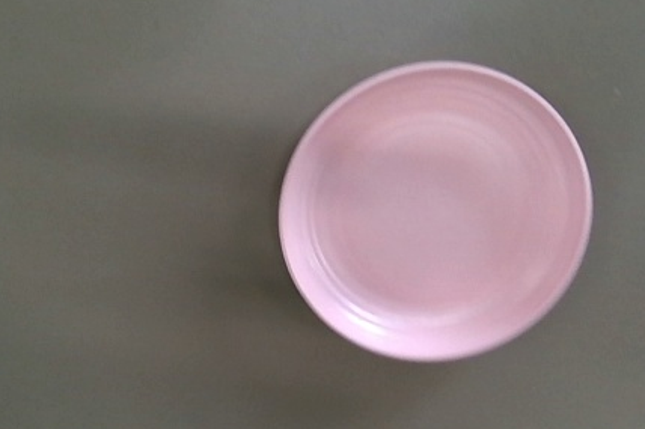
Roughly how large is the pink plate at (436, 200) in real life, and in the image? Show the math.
Physical size: about 19.9 cm
Edge pixels: (279, 211), (591, 211)
Size in the image = 591 - 279 = 312 px
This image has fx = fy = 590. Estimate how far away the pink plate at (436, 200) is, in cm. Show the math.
Distance = focal length * physical size / size in the image = 590 * 19.9 / 312 = 37.6 cm
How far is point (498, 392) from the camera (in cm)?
43.8
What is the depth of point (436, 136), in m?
0.377
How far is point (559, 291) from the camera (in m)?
0.386
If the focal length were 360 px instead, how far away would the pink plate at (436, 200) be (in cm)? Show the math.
Distance = focal length * physical size / size in the image = 360 * 19.9 / 312 = 23.0 cm
